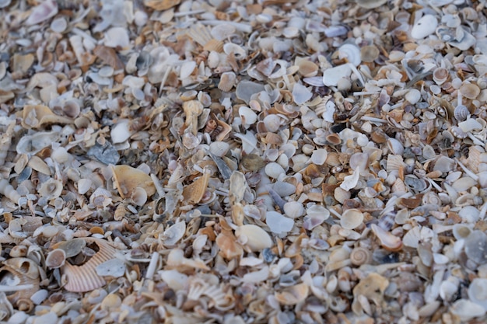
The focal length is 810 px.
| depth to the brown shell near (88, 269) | 36.2 centimetres. |
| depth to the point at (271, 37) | 44.2 centimetres. |
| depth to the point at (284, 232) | 36.5 centimetres. |
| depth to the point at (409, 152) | 38.9 centimetres. |
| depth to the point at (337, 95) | 40.9 centimetres. |
